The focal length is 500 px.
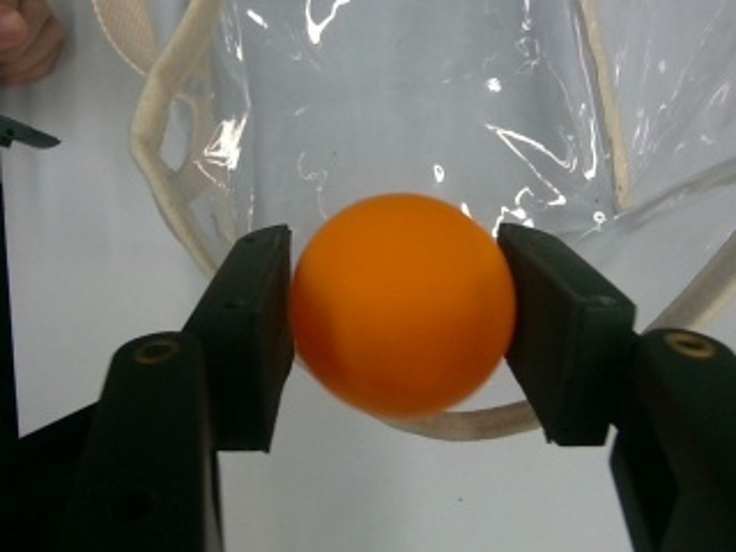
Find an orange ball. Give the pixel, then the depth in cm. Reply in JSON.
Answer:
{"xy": [401, 318], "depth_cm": 8.4}

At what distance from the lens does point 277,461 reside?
1.038 feet

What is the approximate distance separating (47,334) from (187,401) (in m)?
0.334

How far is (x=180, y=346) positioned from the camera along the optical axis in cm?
7.2

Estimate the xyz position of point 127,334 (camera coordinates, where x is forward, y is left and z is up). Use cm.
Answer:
(32.9, 16.0, -3.9)

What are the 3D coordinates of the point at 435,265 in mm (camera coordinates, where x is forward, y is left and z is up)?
(86, -12, 2)

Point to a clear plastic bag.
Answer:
(424,104)

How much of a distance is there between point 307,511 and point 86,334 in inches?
7.36

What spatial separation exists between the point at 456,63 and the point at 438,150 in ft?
0.184

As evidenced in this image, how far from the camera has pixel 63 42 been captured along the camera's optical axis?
13.18 inches

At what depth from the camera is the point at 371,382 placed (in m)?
0.087

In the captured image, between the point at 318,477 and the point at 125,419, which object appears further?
the point at 318,477

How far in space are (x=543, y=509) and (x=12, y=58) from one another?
42.1cm

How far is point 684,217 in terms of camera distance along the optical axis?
29.6cm

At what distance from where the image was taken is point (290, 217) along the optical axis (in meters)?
0.320

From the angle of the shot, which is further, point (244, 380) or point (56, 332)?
point (56, 332)

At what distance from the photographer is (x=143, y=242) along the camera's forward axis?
32.9cm

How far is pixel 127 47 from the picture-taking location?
32.6cm

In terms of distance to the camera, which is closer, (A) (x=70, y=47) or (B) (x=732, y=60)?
(B) (x=732, y=60)
